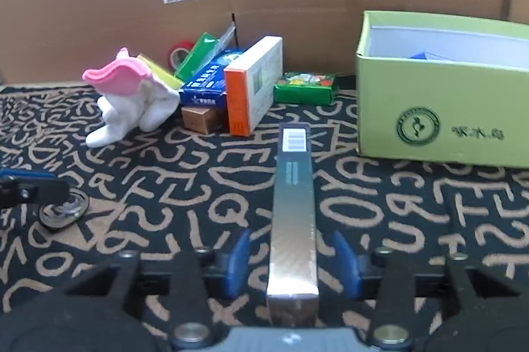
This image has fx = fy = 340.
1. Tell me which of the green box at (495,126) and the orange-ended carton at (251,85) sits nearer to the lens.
The green box
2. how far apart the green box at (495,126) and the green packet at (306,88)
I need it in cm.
20.0 centimetres
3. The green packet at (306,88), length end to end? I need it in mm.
66 millimetres
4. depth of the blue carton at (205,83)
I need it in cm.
32.6 centimetres
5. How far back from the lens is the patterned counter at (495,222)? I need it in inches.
8.3 inches
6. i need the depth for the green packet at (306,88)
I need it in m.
0.359 metres
